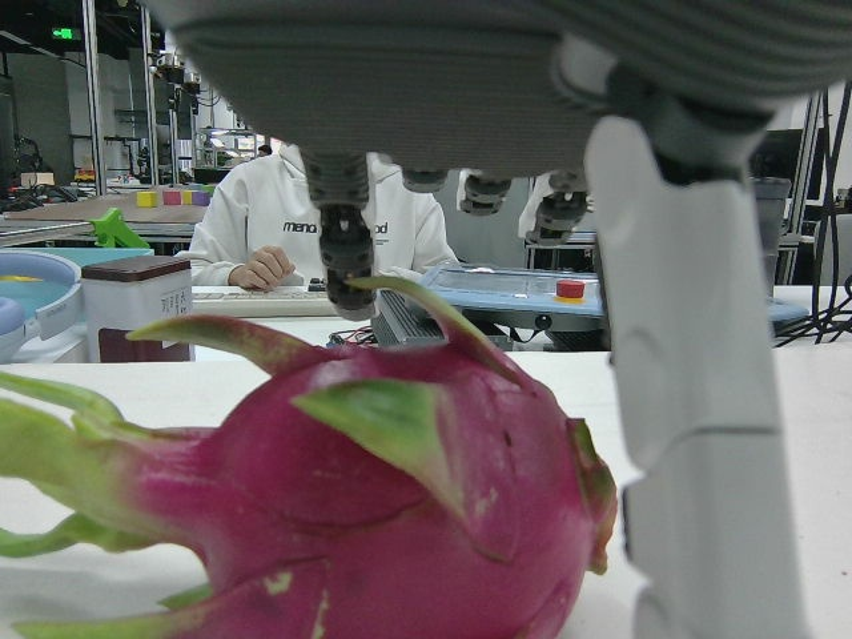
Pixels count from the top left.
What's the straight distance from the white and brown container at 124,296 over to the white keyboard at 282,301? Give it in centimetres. roughly 40.6cm
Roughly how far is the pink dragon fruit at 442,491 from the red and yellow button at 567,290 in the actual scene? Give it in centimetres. roughly 53.3cm
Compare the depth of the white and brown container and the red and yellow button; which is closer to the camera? the white and brown container
